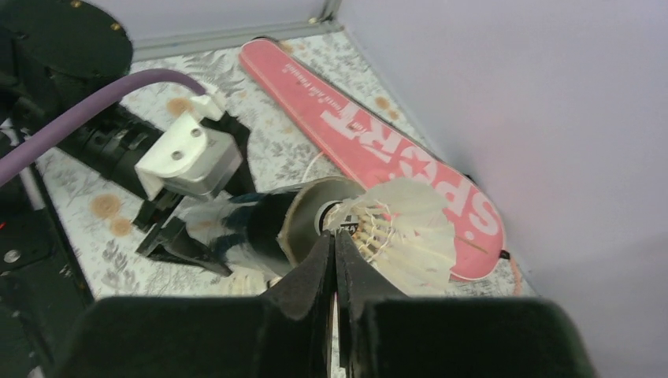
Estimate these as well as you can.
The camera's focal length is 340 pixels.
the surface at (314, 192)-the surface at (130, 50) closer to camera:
the surface at (314, 192)
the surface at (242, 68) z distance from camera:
71.9 cm
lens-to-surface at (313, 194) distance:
18.8 cm
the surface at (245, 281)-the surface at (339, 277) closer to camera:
the surface at (339, 277)
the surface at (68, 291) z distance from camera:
44.0 cm
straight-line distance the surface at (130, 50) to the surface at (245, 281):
38.7 cm
